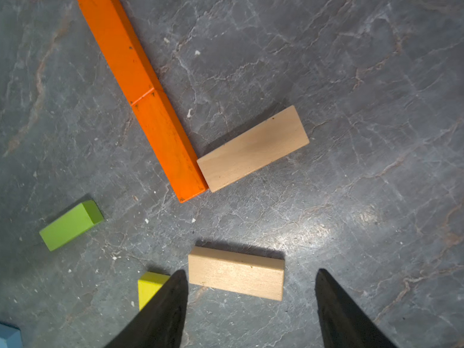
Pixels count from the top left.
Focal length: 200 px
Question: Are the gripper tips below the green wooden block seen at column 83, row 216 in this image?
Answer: Yes.

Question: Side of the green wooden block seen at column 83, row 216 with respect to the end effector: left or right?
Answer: Left.

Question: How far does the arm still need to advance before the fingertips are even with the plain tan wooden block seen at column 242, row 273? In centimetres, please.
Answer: ~6.2 centimetres.

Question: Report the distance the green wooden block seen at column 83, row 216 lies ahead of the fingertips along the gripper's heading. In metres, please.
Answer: ~0.104 metres.

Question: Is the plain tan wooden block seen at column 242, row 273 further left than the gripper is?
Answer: Yes.

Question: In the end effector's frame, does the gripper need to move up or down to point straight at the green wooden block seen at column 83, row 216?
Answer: Down.

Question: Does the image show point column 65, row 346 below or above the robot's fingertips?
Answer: Below.

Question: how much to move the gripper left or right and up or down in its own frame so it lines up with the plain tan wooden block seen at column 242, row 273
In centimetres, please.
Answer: 1.0 centimetres to the left, 7.0 centimetres down.

